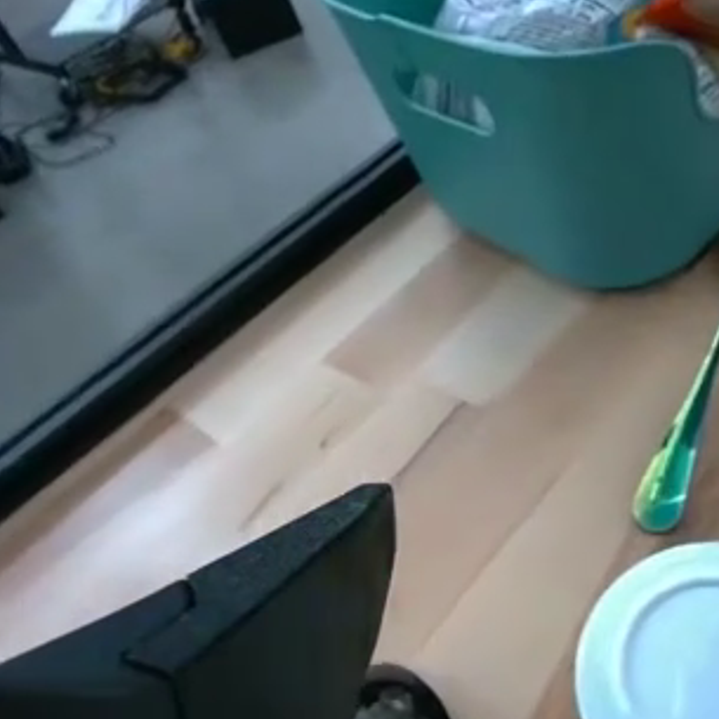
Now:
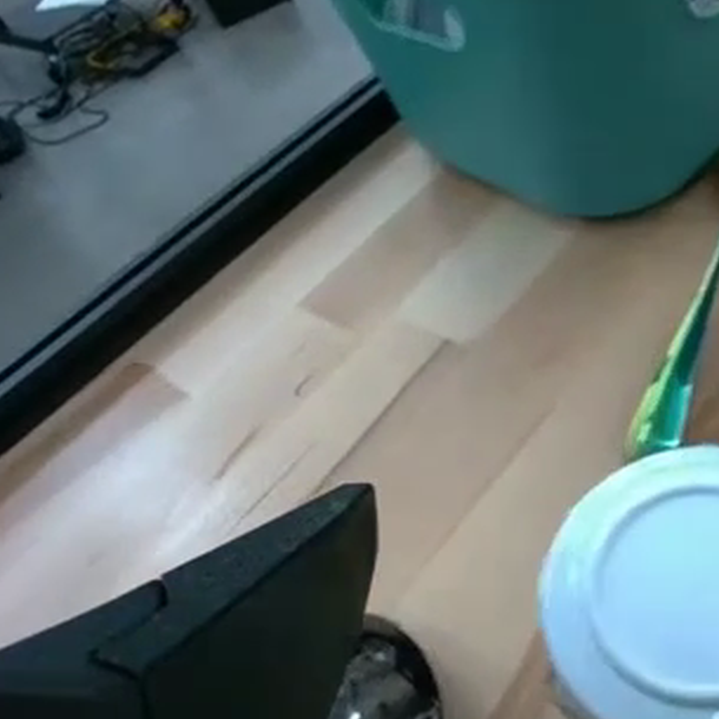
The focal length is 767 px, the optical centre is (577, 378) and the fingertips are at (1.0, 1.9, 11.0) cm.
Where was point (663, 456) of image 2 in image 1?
[681, 549]
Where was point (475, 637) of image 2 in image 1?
[489, 688]
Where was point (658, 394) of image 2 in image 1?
[665, 459]
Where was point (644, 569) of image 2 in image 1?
[667, 651]
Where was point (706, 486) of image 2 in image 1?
out of view
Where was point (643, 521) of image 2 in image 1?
[665, 608]
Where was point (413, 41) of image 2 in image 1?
[444, 122]
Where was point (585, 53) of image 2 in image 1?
[605, 147]
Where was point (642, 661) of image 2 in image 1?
out of view
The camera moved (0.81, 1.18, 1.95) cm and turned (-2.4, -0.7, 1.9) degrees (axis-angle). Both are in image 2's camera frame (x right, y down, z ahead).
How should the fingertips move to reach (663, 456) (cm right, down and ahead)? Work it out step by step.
In image 1: (681, 549)
Lens distortion: small
Corrected for the turn = (681, 549) rotated by (2.4, 0.7, -1.9) degrees = (695, 512)
Parallax in y = 512 − 456 = 56 px
Pixels from centre = 512 − 378 = 134 px
Depth = (focal length × move down − pixels from centre × move ahead) / parallax = (767 × 1.18 − 134 × 1.95) / 56 = (905.06 − 261.3) / 56 = 643.76 / 56 = 11.5 cm
Right of the camera = (x − centre x) × depth / focal length = (663 − 577) × 11.5 / 767 = 1.3 cm
Down from the camera = (y − centre y) × depth / focal length = (456 − 378) × 11.5 / 767 = 1.2 cm
Offset = (right, down, depth) − fingertips = (1.3, 1.2, 11.5) − (1.0, 1.9, 11.0) = (0.3, -0.7, 0.5) cm
Would closing now pinch that exact spot? maybe
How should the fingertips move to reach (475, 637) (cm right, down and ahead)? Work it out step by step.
In image 1: (489, 688)
Lens distortion: small
Corrected for the turn = (489, 688) rotated by (2.4, 0.7, -1.9) degrees = (509, 653)
Parallax in x = 509 − 475 = 34 px
Pixels from centre = 509 − 577 = -68 px
Depth = (focal length × move right − pixels from centre × move ahead) / parallax = (767 × 0.81 − (-68) × 1.95) / 34 = (621.27 − (-132.6)) / 34 = 753.87 / 34 = 22.2 cm
Right of the camera = (x − centre x) × depth / focal length = (475 − 577) × 22.2 / 767 = -3.0 cm
Down from the camera = (y − centre y) × depth / focal length = (637 − 378) × 22.2 / 767 = 7.5 cm
Offset = (right, down, depth) − fingertips = (-3.0, 7.5, 22.2) − (1.0, 1.9, 11.0) = (-4.0, 5.6, 11.2) cm
Would closing now pinch that exact spot? no
